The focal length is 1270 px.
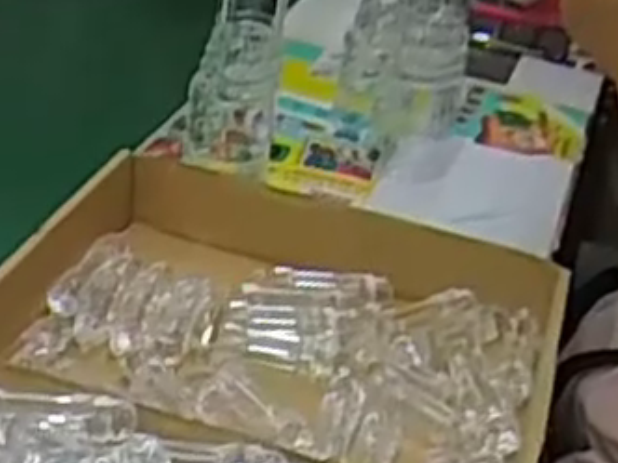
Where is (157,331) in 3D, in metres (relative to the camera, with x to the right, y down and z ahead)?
(-0.092, 0.061, 0.769)

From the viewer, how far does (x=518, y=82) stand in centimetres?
130.1

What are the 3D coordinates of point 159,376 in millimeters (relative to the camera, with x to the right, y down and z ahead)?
(-87, 85, 738)

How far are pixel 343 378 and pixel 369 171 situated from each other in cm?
33.1

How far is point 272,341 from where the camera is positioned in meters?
0.798

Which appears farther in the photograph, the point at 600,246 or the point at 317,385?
the point at 600,246

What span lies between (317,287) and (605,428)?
24.9 centimetres

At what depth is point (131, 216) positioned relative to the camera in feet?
3.015

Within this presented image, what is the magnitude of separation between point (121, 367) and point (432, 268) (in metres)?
0.246

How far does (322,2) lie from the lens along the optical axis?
1418 millimetres

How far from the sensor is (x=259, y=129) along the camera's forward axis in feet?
3.285

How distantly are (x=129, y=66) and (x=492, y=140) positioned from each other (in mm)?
716

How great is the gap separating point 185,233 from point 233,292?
10.6cm

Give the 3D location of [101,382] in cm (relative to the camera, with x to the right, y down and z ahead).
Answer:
(-12.2, 8.9, 74.4)

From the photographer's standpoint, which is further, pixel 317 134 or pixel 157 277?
pixel 317 134

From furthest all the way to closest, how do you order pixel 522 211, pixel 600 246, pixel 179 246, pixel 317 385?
1. pixel 600 246
2. pixel 522 211
3. pixel 179 246
4. pixel 317 385

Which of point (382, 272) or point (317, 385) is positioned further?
point (382, 272)

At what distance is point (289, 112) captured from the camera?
3.836 ft

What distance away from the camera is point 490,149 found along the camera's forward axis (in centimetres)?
115.9

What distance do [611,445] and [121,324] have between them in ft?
1.234

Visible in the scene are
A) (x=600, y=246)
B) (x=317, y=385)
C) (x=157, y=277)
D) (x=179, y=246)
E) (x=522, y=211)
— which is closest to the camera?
(x=317, y=385)

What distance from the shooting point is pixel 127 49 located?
1740 mm

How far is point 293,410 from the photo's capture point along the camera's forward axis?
71.4 cm
